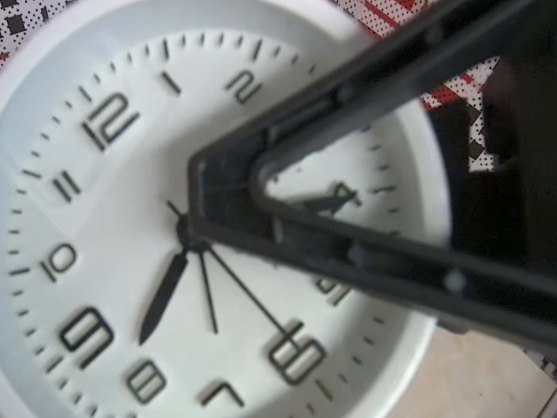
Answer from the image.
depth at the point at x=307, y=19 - 9.1 cm.
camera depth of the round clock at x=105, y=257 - 9.0 cm.
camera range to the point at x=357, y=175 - 9.1 cm.
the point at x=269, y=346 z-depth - 8.5 cm.
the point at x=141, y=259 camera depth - 9.0 cm.
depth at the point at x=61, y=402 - 7.9 cm.
